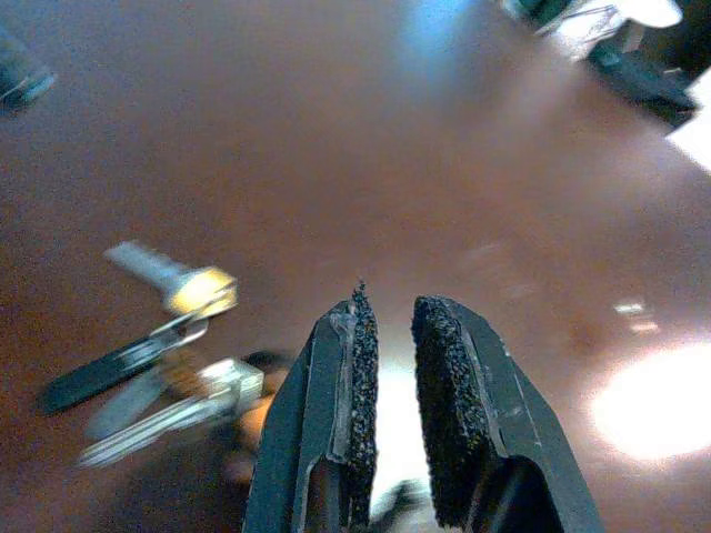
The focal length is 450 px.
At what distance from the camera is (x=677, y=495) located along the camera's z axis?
190mm

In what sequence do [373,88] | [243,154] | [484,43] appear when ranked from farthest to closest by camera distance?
[484,43] → [373,88] → [243,154]

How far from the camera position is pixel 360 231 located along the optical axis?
222 mm

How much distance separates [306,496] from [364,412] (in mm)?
16

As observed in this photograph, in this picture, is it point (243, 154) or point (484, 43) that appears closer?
point (243, 154)

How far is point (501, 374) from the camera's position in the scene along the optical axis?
0.249 ft

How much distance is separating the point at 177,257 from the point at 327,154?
0.10m

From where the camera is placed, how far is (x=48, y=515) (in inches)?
4.79

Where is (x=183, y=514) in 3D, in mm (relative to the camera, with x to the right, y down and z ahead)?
(-50, 74, 131)

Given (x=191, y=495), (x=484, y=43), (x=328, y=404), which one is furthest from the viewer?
(x=484, y=43)

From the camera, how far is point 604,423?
0.658ft

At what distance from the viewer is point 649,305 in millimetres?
262

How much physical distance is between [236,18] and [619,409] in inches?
12.68

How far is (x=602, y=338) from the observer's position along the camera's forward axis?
23.3 centimetres

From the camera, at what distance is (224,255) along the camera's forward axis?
0.19 meters

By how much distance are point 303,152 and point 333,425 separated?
19.4 centimetres

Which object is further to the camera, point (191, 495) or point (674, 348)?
point (674, 348)

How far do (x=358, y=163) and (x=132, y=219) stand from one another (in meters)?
0.12

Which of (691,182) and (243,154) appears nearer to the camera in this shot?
(243,154)

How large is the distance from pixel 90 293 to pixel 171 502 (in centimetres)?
7.7

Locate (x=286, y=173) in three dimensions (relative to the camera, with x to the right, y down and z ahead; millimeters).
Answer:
(-36, -45, 229)

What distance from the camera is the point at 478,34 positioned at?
0.42m

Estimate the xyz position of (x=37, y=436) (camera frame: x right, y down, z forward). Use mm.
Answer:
(-94, 51, 132)
